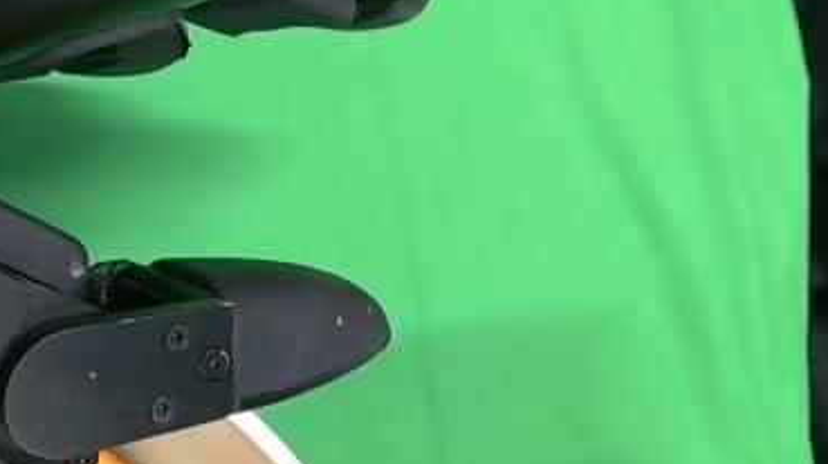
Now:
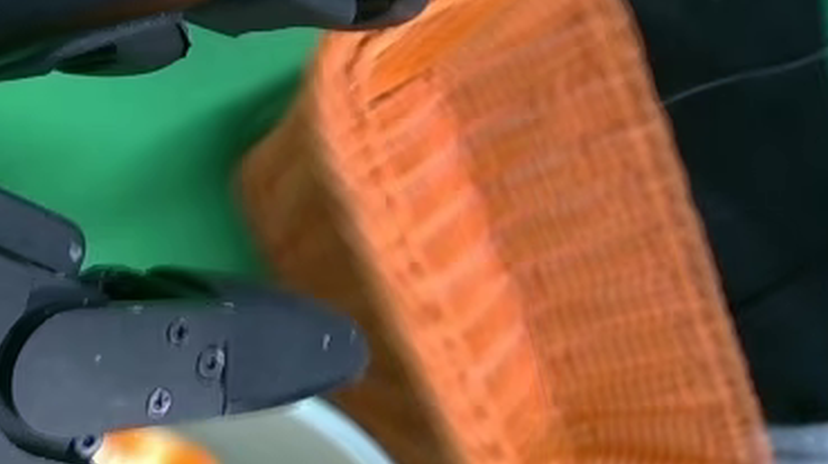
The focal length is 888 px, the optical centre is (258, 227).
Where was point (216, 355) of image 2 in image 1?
moved
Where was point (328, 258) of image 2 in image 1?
out of view
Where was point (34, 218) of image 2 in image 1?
on the gripper
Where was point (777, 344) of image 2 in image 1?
out of view
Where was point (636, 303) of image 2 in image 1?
out of view
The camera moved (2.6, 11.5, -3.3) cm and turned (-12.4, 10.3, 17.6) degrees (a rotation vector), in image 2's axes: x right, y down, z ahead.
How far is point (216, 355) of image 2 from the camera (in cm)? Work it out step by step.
Match in image 1: it moved, so can't triangulate
Estimated depth ≈ 12.3 cm
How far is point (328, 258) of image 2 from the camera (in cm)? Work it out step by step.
Match in image 1: out of view, so can't triangulate
Estimated depth ≈ 28.4 cm
